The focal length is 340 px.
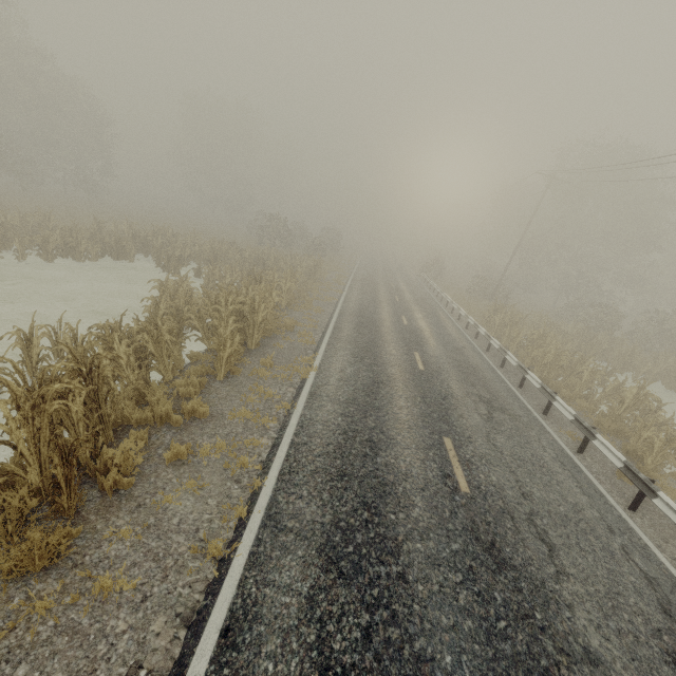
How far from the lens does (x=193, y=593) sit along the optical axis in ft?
13.5

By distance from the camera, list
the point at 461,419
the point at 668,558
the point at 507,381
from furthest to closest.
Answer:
the point at 507,381, the point at 461,419, the point at 668,558

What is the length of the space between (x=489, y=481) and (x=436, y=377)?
4936mm

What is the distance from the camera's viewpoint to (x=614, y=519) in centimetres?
687

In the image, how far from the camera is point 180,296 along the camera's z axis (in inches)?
477

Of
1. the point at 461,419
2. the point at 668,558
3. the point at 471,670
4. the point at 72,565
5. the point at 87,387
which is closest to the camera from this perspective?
the point at 471,670

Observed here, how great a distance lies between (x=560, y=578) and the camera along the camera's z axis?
5164 millimetres

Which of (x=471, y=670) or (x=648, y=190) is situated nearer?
(x=471, y=670)

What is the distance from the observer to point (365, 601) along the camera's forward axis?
4.25 m

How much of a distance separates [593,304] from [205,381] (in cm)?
3020

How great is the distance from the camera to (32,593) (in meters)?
3.80

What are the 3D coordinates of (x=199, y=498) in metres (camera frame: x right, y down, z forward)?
(-2.23, 2.57, 5.43)

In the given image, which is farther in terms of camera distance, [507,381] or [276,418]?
[507,381]

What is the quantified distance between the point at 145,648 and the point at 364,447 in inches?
180

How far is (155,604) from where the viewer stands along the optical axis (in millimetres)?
3951

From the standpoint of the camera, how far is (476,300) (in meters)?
32.6

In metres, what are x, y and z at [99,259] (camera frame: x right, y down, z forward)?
(-13.27, -4.38, 18.83)

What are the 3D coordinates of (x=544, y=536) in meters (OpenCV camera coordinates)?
(3.61, 3.46, 5.90)

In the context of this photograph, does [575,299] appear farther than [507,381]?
Yes
